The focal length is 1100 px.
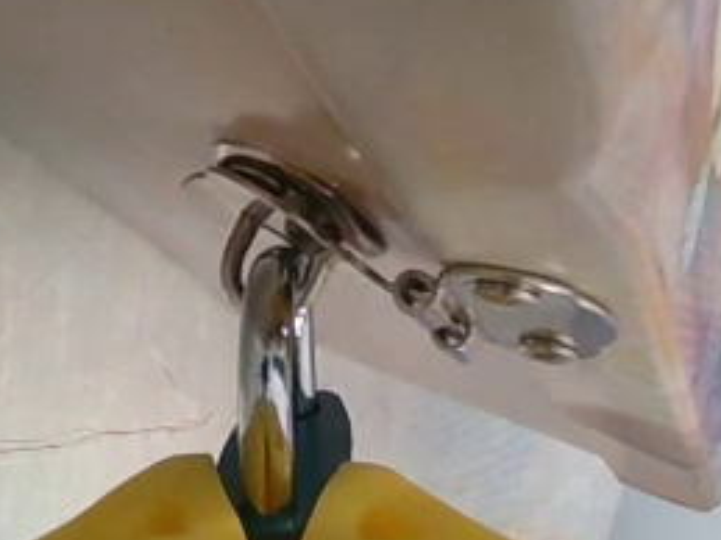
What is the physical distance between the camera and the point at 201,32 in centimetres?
7.4

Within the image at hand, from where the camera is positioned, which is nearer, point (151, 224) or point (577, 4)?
point (577, 4)

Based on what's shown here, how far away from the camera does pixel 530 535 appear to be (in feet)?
1.584

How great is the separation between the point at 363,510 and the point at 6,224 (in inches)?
3.01

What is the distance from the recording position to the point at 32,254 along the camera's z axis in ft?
0.481

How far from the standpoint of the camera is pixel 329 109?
0.077 m

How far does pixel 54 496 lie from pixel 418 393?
150mm

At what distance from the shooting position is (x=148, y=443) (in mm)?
189

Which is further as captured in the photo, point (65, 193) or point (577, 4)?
point (65, 193)

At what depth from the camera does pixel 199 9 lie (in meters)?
0.071

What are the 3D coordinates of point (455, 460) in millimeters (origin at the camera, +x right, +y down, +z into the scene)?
(29, 58, 355)

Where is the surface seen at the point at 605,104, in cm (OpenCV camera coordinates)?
(1.4, -1.0, 6.3)

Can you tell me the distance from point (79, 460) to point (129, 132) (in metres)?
0.081

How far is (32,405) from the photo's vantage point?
0.158 m

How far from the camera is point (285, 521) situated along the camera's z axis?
0.083 meters

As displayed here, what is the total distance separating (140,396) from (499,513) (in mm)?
267

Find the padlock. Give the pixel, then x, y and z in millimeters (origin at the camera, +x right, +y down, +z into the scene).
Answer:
[290, 460], at (-6, 15, 89)
